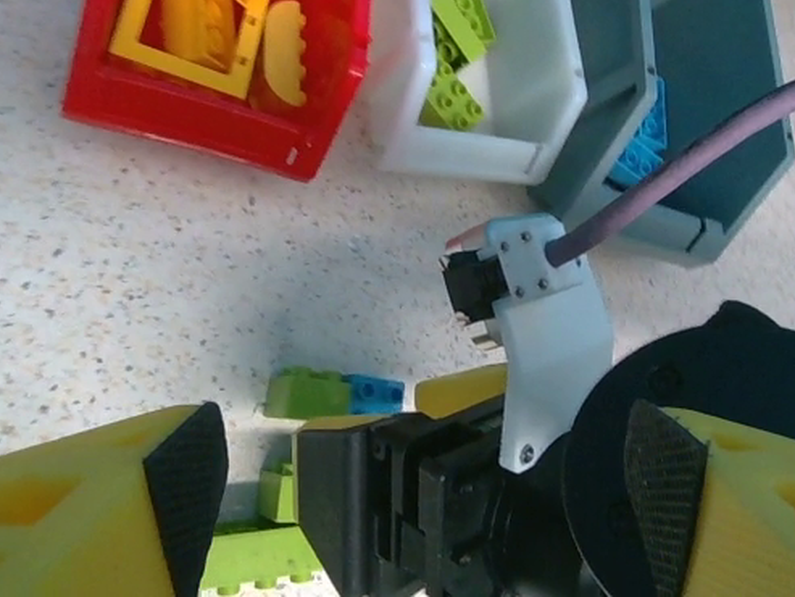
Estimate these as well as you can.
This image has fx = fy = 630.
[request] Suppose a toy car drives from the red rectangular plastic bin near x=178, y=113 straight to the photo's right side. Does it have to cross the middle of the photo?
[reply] yes
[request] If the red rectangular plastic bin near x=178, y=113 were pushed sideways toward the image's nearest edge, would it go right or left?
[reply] left
